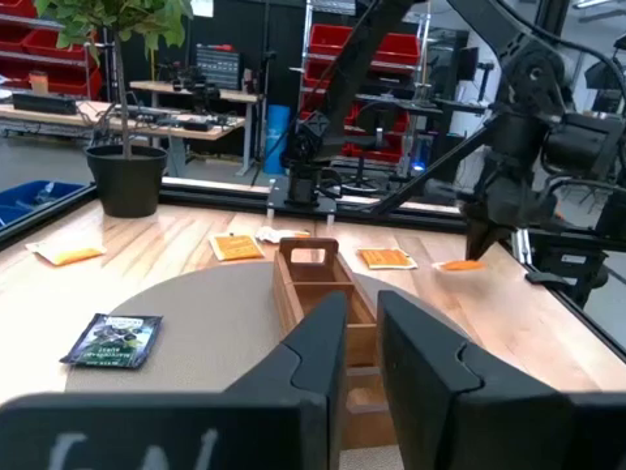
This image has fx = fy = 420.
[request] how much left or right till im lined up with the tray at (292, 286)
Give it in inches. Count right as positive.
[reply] -1.6
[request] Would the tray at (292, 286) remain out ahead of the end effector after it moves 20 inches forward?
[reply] no
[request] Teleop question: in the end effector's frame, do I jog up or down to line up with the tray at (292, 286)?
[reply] down
